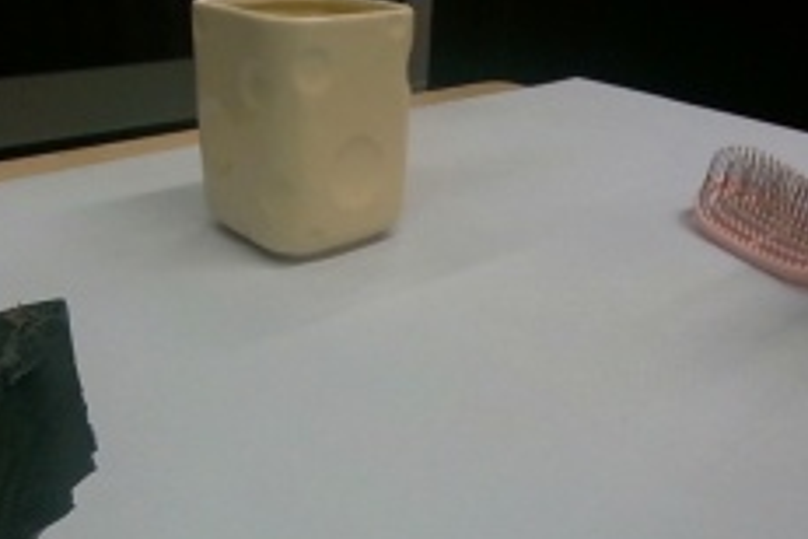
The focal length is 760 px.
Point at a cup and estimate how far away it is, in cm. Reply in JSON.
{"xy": [302, 50], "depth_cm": 30.9}
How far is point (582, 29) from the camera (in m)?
1.503
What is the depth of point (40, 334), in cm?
8.1
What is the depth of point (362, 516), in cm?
21.7
